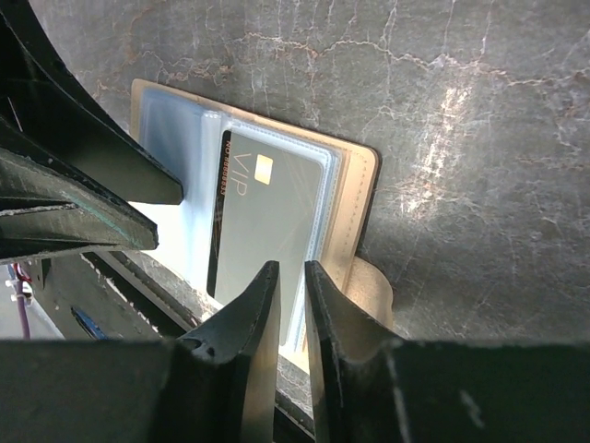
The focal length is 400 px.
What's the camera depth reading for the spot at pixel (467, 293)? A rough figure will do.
13 centimeters

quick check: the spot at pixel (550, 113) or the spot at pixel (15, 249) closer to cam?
the spot at pixel (550, 113)

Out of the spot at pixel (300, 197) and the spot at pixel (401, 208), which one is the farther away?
the spot at pixel (300, 197)

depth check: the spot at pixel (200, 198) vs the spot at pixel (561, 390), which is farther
the spot at pixel (200, 198)

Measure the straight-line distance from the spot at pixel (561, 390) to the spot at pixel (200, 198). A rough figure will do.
19 centimeters

